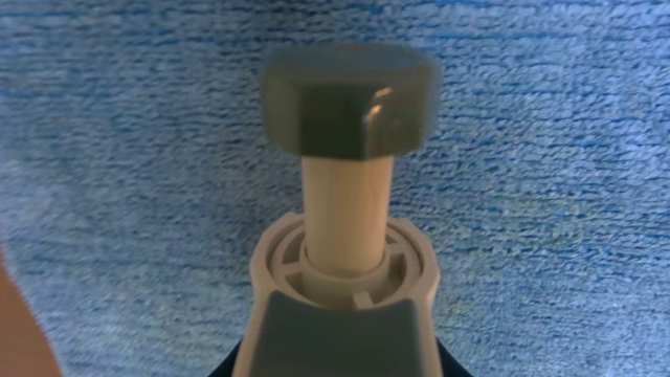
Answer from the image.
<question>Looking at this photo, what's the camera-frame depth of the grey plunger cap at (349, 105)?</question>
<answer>The grey plunger cap at (349, 105) sits about 6.0 centimetres away.</answer>
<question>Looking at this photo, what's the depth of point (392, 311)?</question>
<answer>Point (392, 311) sits about 7.0 centimetres away.</answer>
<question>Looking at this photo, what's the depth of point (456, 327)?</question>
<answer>Point (456, 327) sits about 12.9 centimetres away.</answer>
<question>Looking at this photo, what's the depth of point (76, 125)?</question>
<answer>Point (76, 125) sits about 11.1 centimetres away.</answer>
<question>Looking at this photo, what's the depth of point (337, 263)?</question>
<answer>Point (337, 263) sits about 7.6 centimetres away.</answer>
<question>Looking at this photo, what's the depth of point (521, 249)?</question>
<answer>Point (521, 249) sits about 11.2 centimetres away.</answer>
